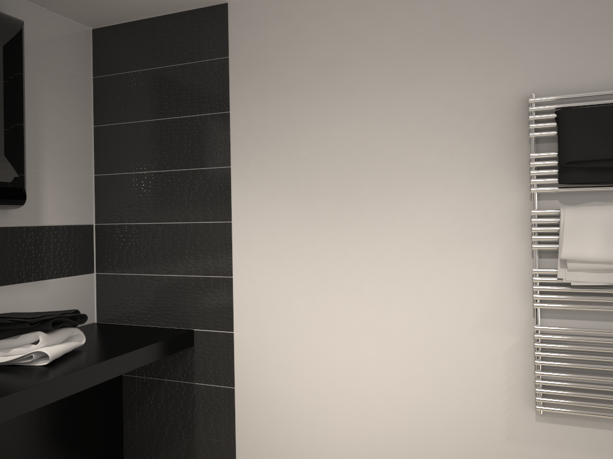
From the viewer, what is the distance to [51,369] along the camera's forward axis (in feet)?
6.77

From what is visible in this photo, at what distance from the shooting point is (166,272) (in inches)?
112

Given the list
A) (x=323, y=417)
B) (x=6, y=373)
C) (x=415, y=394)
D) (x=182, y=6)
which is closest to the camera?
(x=6, y=373)

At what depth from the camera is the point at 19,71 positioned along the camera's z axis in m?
2.33

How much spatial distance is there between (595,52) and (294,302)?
1671mm

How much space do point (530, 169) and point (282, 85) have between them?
3.93ft

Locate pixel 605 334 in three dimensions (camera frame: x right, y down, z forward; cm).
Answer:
(116, 48, 207)

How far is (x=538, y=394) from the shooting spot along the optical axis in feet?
6.99

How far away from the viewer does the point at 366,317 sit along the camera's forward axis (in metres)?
2.42

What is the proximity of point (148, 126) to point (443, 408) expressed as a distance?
205cm

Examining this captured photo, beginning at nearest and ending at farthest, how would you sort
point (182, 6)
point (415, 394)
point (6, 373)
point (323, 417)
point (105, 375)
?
point (6, 373), point (105, 375), point (415, 394), point (323, 417), point (182, 6)

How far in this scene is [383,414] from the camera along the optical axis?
2394 mm

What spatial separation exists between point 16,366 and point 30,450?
0.54 m

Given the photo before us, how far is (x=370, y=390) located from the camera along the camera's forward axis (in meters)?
2.42

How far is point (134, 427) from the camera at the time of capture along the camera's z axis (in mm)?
2911

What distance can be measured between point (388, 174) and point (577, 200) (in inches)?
30.4

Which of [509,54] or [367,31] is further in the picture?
[367,31]

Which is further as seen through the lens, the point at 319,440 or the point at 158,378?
the point at 158,378

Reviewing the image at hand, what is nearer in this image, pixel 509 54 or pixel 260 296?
pixel 509 54

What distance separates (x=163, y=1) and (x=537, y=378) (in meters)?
2.46

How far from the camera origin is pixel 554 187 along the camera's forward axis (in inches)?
82.4

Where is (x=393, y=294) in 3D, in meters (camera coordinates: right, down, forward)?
(0.39, 0.37, 2.38)

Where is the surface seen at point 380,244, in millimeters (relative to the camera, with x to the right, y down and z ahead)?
(335, 145, 2402)
